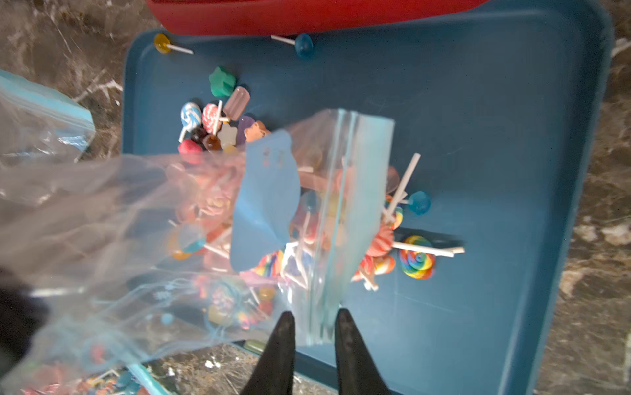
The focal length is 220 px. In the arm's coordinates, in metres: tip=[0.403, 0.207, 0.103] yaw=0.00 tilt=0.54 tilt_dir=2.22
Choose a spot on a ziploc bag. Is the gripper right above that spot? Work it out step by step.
Ziploc bag: at (64, 133)
Spot straight below the gripper: (316, 319)
Error right in the picture ≈ -0.362 m
Error up in the picture ≈ 0.113 m
Picture right, in the arm's axes = (cos(yaw), sin(yaw)) = (cos(0.00), sin(0.00)) = (1.000, 0.000)
Picture up, in the arm's axes = (-sin(yaw), cos(yaw)) = (0.000, 1.000)
Move = error right × picture right + error up × picture up = -0.362 × (1.000, 0.000) + 0.113 × (0.000, 1.000) = (-0.362, 0.113) m
Goal = tip + move = (0.403, 0.207) + (-0.362, 0.113) = (0.041, 0.320) m
Distance to move = √((-0.362)² + 0.113²) = 0.379 m
Lined up (within 0.02 m)? 0.379 ≥ 0.02, so no
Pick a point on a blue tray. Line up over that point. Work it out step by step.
Blue tray: at (487, 81)
Spot straight below the gripper: (316, 319)
Error right in the picture ≈ 0.084 m
Error up in the picture ≈ 0.117 m
Picture right, in the arm's axes = (cos(yaw), sin(yaw)) = (cos(0.00), sin(0.00)) = (1.000, 0.000)
Picture up, in the arm's axes = (-sin(yaw), cos(yaw)) = (0.000, 1.000)
Move = error right × picture right + error up × picture up = 0.084 × (1.000, 0.000) + 0.117 × (0.000, 1.000) = (0.084, 0.117) m
Goal = tip + move = (0.403, 0.207) + (0.084, 0.117) = (0.487, 0.324) m
Distance to move = √(0.084² + 0.117²) = 0.144 m
Lined up to begin with (within 0.02 m)? 0.144 ≥ 0.02, so no
